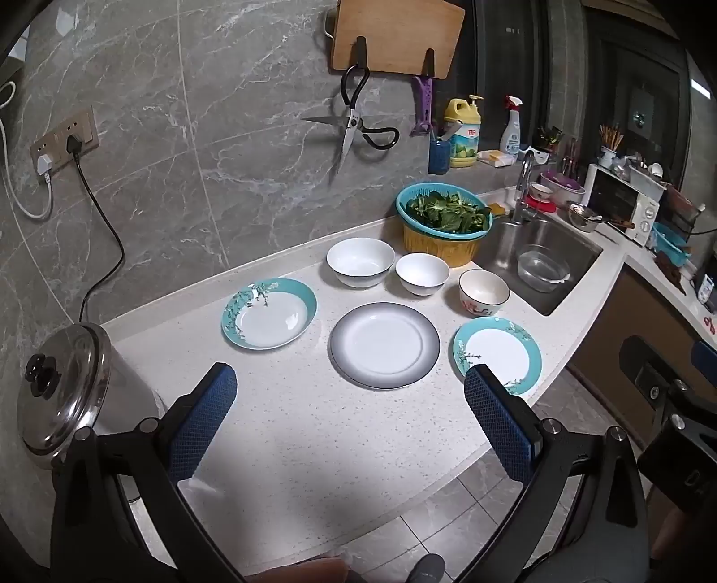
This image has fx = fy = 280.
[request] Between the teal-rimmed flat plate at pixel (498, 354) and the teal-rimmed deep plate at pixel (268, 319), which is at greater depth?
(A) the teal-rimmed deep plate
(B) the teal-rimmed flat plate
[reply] (A)
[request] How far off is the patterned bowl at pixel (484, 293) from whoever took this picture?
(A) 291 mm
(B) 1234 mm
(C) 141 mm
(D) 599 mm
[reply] (D)
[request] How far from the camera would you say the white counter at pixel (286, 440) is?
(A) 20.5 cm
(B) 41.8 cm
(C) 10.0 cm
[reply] (B)
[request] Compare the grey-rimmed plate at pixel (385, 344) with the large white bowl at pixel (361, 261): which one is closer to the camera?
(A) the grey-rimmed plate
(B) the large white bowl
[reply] (A)
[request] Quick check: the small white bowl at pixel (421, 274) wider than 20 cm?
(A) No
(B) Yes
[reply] (A)
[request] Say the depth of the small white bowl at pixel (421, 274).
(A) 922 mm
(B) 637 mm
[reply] (B)
